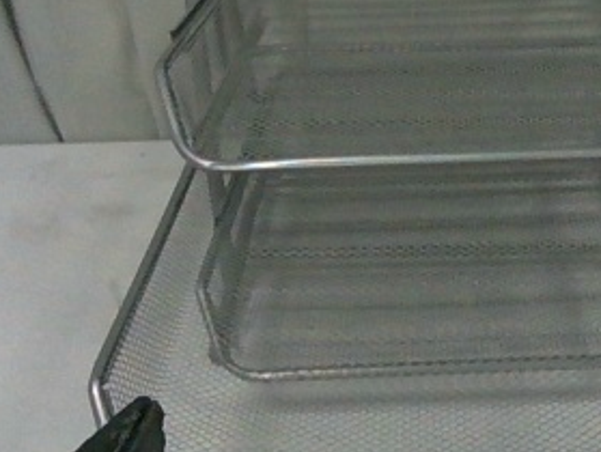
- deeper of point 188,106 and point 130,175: Point 130,175.
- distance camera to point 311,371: 462 mm.
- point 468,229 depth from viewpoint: 571 mm.
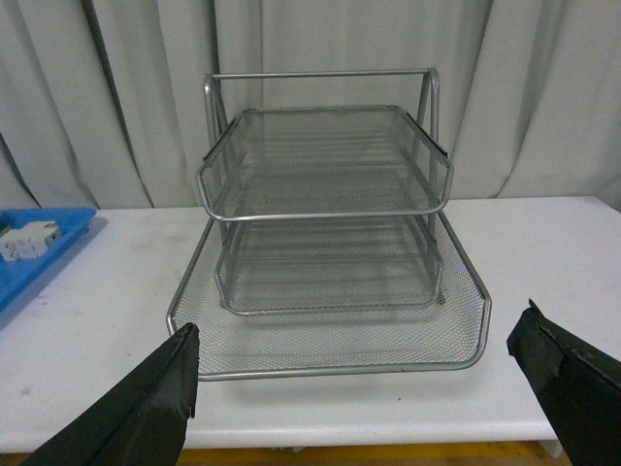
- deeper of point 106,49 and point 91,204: Point 91,204.
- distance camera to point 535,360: 91 mm.
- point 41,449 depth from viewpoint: 62 mm.
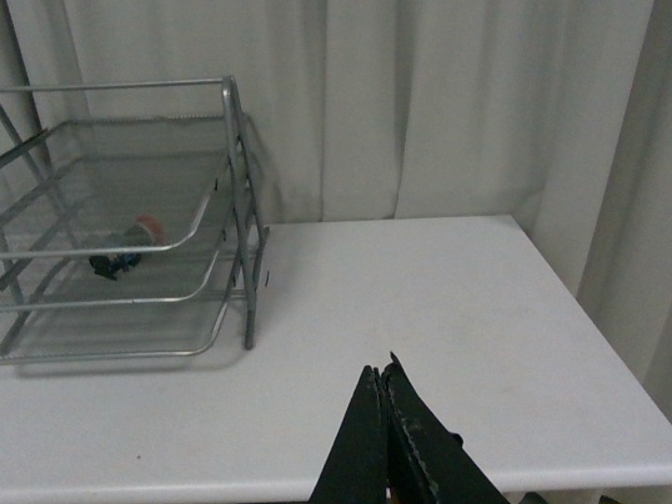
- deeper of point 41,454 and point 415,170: Point 415,170.
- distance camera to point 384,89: 640 mm.
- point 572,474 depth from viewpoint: 396 mm.
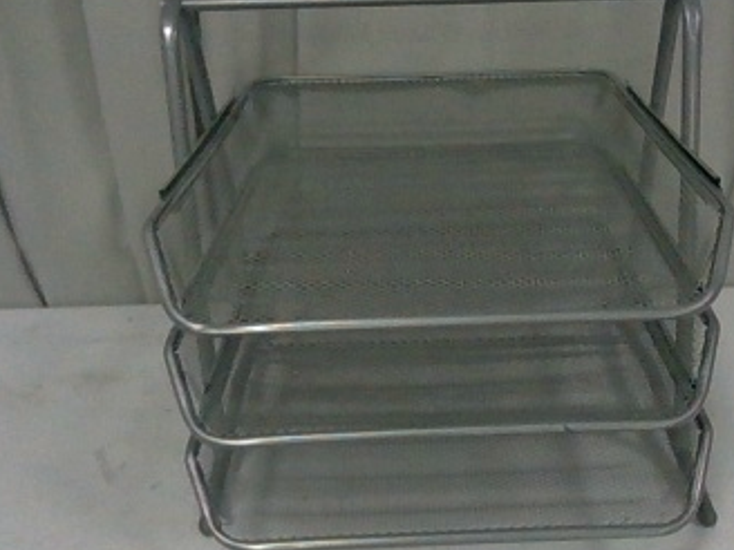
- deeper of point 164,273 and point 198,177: Point 198,177.
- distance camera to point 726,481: 496 mm.
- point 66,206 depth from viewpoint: 706 mm.
